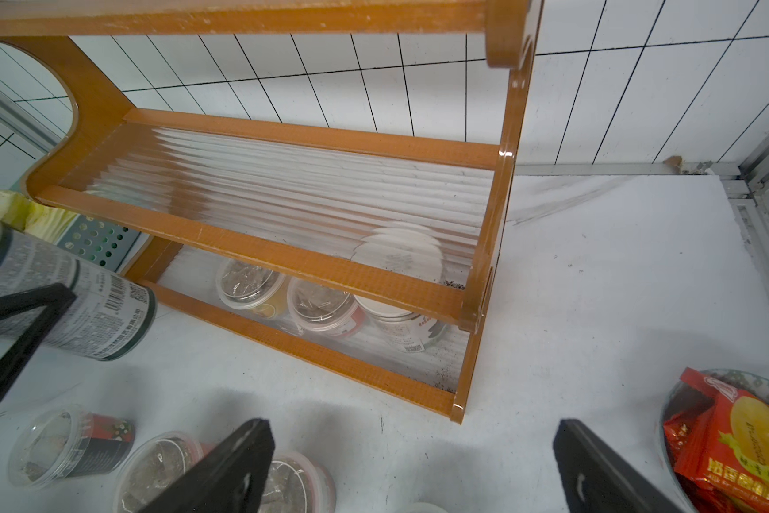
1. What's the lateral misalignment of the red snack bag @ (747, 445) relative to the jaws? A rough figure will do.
Right 23 cm.
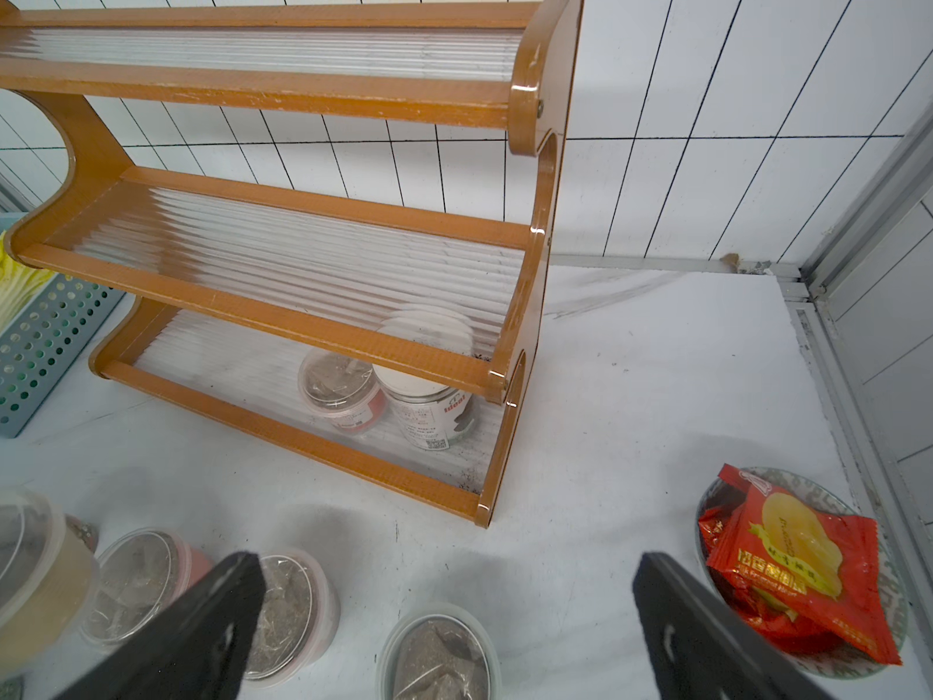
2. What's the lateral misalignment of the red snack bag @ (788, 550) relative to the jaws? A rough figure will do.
Right 22 cm.
